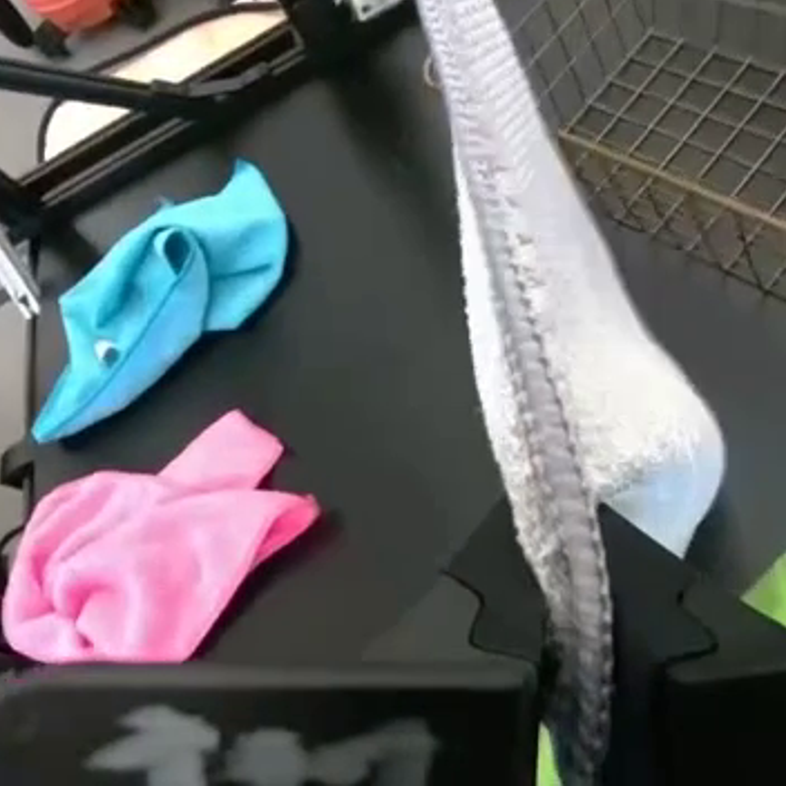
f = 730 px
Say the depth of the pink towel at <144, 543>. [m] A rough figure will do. Estimated at 0.48 m.
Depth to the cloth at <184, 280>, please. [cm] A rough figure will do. The cloth at <184, 280> sits about 56 cm away.
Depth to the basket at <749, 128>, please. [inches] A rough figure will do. Roughly 20 in from the viewpoint.
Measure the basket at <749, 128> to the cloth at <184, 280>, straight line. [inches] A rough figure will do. They're about 17 in apart.
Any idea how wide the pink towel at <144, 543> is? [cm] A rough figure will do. It measures about 22 cm.
